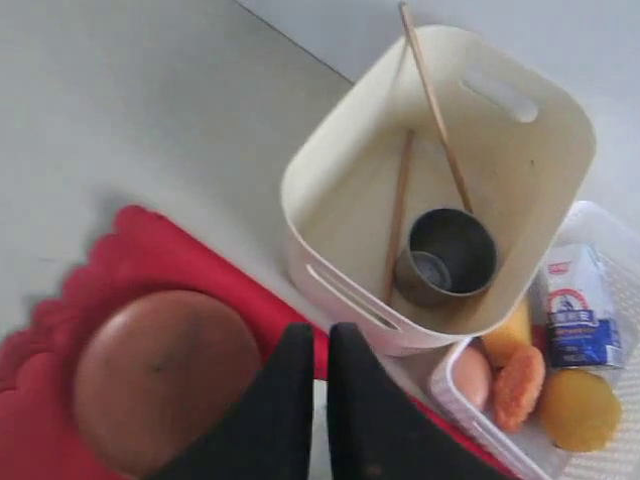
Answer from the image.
Which one is more distant from the lens: point (489, 306) or point (158, 41)? point (158, 41)
What's the depth of point (458, 321) in this frame (inches)? Number only. 16.2
Please identify which of point (501, 271) and point (139, 223) is nearest the camera. point (501, 271)
What's the camera's distance to point (306, 28) (inches)? Number only. 21.6
